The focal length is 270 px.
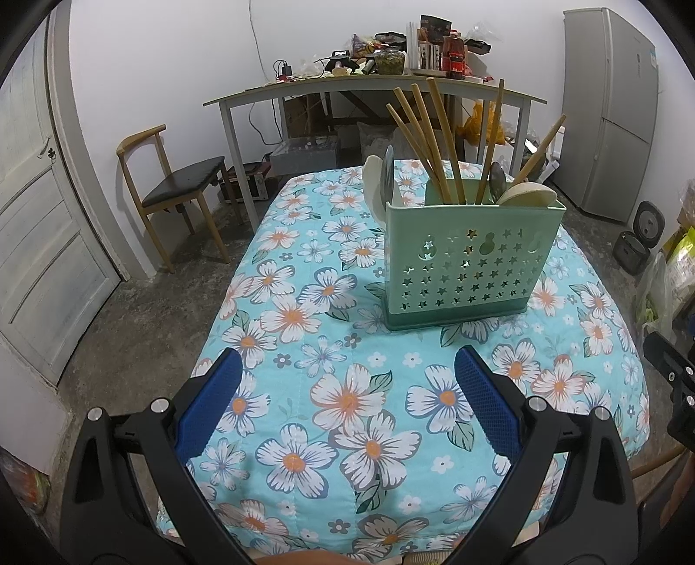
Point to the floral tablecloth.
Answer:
[304,347]

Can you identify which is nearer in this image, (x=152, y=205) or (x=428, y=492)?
(x=428, y=492)

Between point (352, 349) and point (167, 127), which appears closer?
point (352, 349)

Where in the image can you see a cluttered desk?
(373, 87)

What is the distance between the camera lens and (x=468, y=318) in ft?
0.915

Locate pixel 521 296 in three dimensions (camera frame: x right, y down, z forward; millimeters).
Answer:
(206, 24, 269)

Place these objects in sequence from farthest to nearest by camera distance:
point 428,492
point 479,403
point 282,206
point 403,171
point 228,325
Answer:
point 403,171, point 282,206, point 228,325, point 428,492, point 479,403

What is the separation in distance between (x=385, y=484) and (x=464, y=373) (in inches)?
5.55

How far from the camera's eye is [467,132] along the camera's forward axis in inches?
57.65

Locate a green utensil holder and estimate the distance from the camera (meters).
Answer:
(464, 265), 0.236 meters

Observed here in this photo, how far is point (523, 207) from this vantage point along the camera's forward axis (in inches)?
7.52

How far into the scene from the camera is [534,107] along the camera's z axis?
4.667ft

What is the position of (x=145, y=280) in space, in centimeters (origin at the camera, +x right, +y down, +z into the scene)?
(-110.8, 2.1, 114.6)

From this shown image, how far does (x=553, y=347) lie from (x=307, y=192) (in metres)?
0.507

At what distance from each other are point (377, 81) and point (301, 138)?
2.208 ft

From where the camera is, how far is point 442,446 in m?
0.185

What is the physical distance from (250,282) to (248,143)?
6.249 ft

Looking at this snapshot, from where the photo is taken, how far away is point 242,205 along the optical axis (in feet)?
5.300

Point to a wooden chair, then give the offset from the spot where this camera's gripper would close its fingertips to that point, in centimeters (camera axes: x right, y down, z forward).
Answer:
[173,187], offset (-77.3, -42.8, 81.6)

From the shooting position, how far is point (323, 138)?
1.213 metres

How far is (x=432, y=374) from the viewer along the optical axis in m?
0.238
